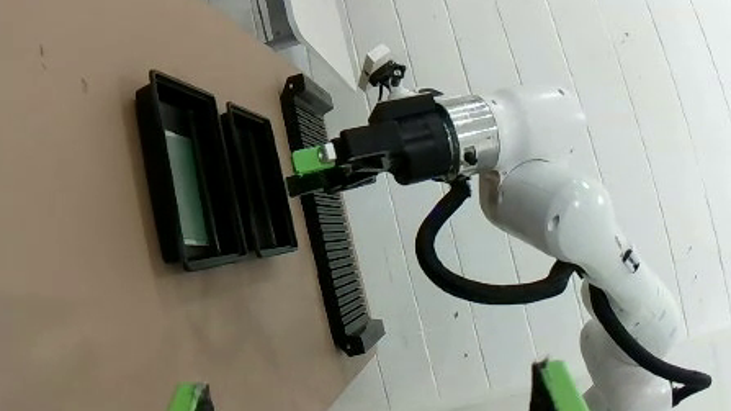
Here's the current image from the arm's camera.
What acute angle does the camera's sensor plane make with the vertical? 12 deg
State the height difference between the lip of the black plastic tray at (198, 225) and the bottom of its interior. 2.6 centimeters
